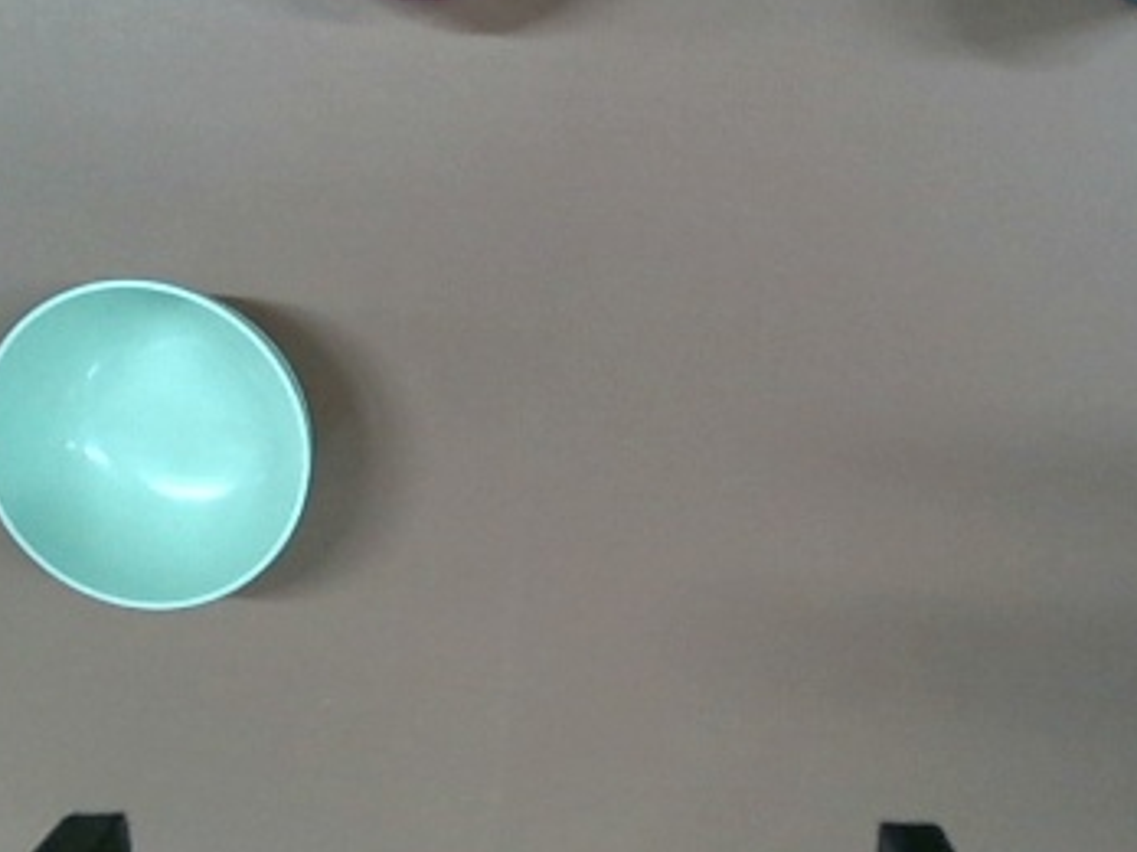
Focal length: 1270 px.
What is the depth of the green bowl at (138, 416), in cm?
52.3
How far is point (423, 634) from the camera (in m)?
0.565
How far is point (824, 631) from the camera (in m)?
0.554
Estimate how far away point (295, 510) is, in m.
0.503
